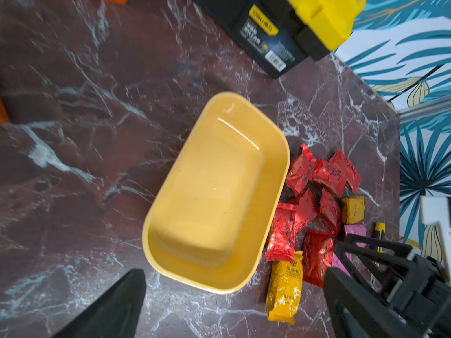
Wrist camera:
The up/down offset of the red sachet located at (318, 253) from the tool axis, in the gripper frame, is 21.7 cm down.
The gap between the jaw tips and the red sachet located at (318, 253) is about 33.7 cm.
